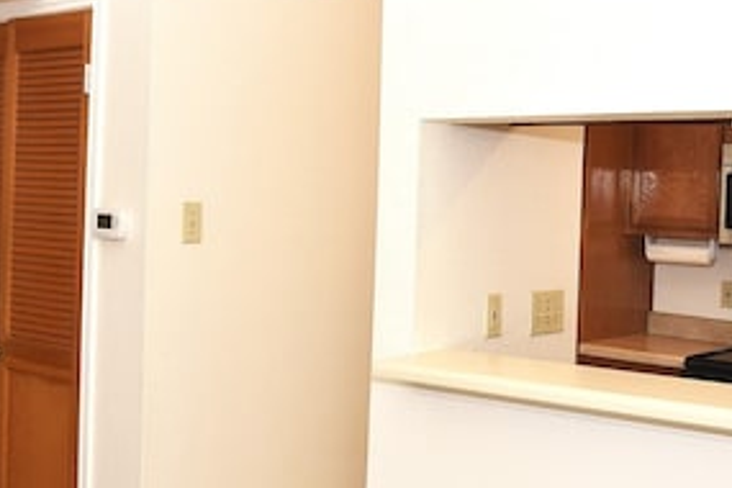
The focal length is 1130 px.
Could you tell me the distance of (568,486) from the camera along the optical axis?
248 centimetres

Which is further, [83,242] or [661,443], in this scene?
[83,242]

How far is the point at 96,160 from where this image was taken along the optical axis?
3.59m

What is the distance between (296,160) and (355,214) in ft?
1.21

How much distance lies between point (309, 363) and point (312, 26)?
1.18 metres

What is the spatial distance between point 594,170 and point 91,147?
2.16 metres

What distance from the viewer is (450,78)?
2.63 metres

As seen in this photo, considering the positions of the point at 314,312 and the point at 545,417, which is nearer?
the point at 545,417

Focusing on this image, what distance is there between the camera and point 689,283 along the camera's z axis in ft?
16.7

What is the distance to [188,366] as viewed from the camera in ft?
11.7

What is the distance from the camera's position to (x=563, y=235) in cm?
313

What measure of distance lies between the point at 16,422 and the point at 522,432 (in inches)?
82.7

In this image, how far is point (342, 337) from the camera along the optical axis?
13.5 feet

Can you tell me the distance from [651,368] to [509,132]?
2.11 metres

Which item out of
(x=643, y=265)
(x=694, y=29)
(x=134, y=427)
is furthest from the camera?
(x=643, y=265)

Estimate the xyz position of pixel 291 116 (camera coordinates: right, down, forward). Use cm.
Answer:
(-26, -44, 386)

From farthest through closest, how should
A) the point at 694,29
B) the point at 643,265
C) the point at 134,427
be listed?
1. the point at 643,265
2. the point at 134,427
3. the point at 694,29

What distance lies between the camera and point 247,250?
12.3ft

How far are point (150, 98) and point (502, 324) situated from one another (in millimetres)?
1284

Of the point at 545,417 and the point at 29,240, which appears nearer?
the point at 545,417

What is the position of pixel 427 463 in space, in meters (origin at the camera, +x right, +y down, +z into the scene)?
(0.15, 0.52, 2.71)

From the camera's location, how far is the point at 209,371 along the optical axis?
3640mm

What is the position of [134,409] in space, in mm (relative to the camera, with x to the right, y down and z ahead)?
(-713, 510, 3476)
